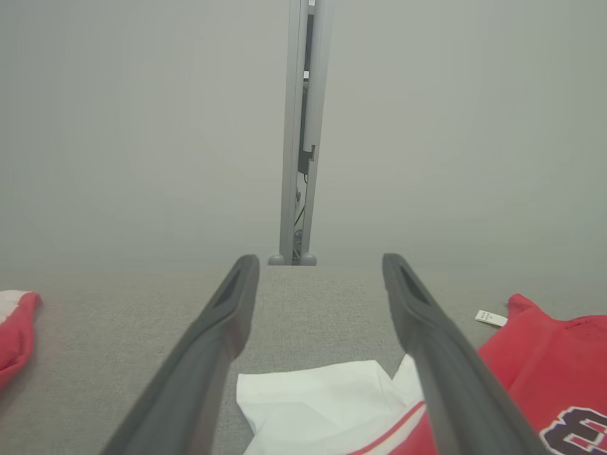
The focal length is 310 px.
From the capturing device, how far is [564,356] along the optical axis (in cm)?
24.9

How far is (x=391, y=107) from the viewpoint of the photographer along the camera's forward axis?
65.3cm

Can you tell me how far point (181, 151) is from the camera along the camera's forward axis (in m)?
0.65

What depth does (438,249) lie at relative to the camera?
2.581 ft

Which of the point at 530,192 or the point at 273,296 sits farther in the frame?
the point at 530,192

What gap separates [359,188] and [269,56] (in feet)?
1.06

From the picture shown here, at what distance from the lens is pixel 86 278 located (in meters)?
0.40

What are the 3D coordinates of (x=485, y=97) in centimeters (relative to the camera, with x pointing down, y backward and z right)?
(-28.3, -64.9, 39.5)

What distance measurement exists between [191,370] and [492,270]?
36.79 inches

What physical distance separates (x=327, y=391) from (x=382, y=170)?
55.9 centimetres

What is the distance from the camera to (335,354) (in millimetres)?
280

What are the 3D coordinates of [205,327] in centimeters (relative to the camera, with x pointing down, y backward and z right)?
(2.4, -7.7, -2.4)

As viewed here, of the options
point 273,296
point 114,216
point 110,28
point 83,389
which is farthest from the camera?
point 114,216

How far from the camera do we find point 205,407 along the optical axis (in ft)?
0.21

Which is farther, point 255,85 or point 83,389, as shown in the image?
point 255,85

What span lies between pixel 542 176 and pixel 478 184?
169mm

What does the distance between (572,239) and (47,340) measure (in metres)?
1.11

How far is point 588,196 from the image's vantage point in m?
0.74

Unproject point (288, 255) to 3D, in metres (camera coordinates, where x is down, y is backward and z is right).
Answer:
(0.069, -0.769, -0.037)

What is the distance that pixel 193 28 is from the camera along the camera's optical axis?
574 mm

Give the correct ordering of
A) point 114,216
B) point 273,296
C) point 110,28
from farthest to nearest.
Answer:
point 114,216 → point 110,28 → point 273,296

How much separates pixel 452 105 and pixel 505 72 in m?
0.13
